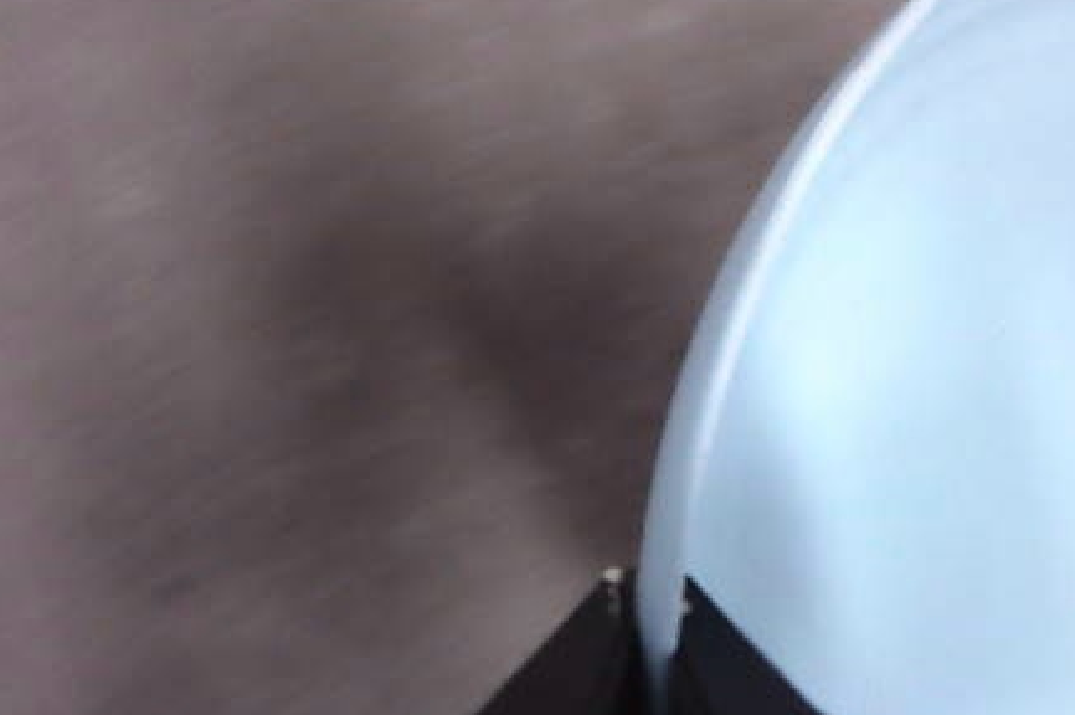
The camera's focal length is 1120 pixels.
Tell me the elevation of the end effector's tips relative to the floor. 169 millimetres.
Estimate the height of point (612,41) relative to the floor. 0 millimetres.
